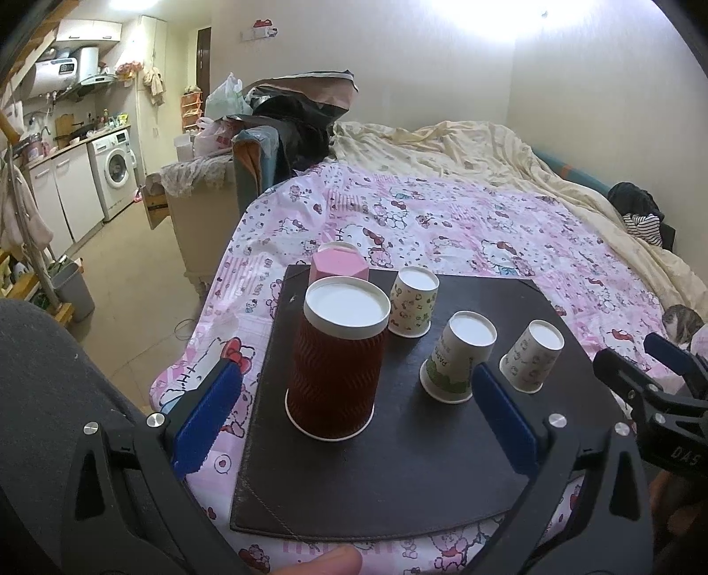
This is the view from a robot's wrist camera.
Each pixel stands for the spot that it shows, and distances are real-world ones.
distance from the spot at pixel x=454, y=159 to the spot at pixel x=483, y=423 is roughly 1.391 m
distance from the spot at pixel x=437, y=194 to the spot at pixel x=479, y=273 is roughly 0.394 m
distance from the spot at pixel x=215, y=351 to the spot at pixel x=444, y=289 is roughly 0.357 m
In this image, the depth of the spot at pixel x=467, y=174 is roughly 1.151 m.
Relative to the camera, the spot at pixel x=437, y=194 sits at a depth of 0.798 m.
